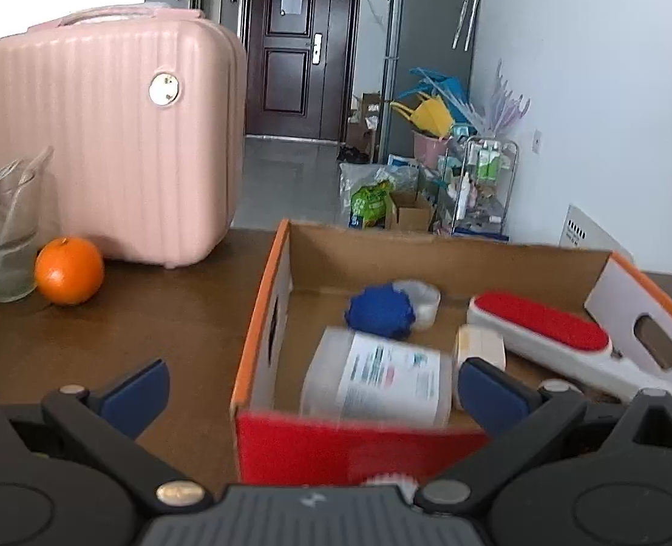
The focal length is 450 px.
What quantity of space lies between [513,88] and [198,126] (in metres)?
2.055

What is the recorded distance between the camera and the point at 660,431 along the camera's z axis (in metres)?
0.076

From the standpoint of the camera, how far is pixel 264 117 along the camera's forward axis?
15.070 feet

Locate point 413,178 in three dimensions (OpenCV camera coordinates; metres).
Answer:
(0.466, -0.567, 2.662)

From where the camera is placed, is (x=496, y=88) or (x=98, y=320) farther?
(x=496, y=88)

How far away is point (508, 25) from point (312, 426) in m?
2.440

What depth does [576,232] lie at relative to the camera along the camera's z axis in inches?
52.85

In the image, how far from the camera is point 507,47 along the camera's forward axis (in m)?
2.031

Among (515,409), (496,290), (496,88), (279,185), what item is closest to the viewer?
(515,409)

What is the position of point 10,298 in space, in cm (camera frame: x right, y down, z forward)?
(-30.3, 2.8, 34.5)

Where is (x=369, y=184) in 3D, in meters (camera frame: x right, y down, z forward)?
(0.204, -0.527, 2.664)

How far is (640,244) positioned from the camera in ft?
3.306

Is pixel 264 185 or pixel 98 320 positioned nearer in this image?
pixel 98 320

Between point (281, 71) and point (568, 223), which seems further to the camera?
point (281, 71)

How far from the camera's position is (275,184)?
3.316 metres

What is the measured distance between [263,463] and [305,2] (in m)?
4.767

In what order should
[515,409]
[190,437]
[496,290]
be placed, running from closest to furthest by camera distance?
1. [515,409]
2. [190,437]
3. [496,290]

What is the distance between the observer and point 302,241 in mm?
396

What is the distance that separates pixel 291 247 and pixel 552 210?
1.450 m

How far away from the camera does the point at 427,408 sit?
9.38 inches

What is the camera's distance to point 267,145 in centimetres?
437.9

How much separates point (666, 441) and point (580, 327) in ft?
0.934

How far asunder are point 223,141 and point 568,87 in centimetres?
152.7
